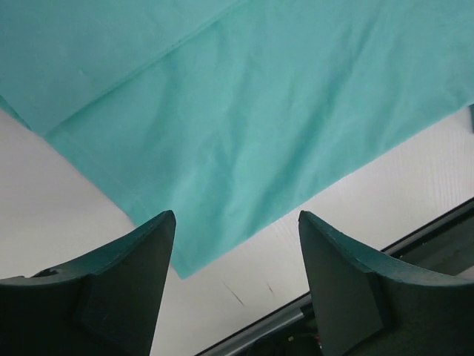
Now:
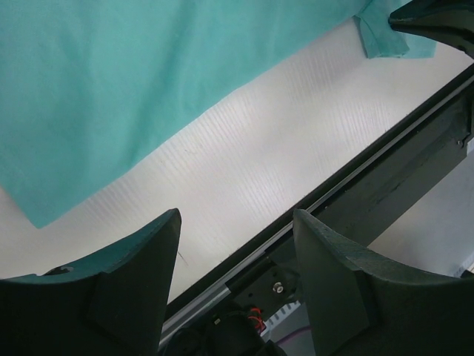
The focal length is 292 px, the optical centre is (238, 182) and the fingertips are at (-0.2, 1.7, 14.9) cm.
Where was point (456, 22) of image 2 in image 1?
out of view
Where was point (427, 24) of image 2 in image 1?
out of view
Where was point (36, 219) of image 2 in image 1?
[181, 272]
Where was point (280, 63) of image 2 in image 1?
[387, 152]
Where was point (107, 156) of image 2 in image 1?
[234, 230]
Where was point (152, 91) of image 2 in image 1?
[276, 184]
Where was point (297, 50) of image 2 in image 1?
[405, 140]
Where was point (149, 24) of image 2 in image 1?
[282, 135]
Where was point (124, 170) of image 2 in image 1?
[245, 239]
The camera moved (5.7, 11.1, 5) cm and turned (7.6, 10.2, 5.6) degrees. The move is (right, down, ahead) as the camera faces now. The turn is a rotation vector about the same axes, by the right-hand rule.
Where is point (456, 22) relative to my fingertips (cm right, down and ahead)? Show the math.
Same point in image 1: out of view, so can't triangulate
Depth ≈ 23.1 cm
Right of the camera ≈ 17.5 cm
Down from the camera ≈ -12.8 cm
From the fingertips = (right, down, depth) - fingertips = (17.5, -12.8, 23.1) - (-0.2, 1.7, 14.9) = (17.7, -14.5, 8.2) cm
Between the fingers? no
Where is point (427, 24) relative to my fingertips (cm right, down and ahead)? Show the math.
Same point in image 1: out of view, so can't triangulate
Depth ≈ 25.5 cm
Right of the camera ≈ 16.8 cm
Down from the camera ≈ -14.0 cm
From the fingertips = (right, down, depth) - fingertips = (16.8, -14.0, 25.5) - (-0.2, 1.7, 14.9) = (17.0, -15.7, 10.6) cm
Between the fingers? no
